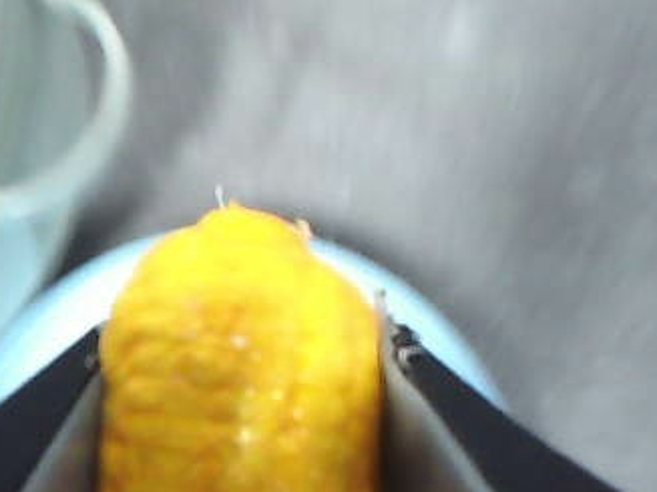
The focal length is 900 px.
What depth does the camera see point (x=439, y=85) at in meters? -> 0.360 m
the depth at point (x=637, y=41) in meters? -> 0.365 m
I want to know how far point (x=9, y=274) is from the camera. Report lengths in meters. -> 0.278 m
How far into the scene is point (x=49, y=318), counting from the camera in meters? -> 0.315 m
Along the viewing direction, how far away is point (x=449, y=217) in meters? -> 0.351 m
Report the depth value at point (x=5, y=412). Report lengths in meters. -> 0.099 m
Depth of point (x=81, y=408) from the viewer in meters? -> 0.106 m
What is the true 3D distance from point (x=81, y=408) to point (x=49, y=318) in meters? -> 0.220 m
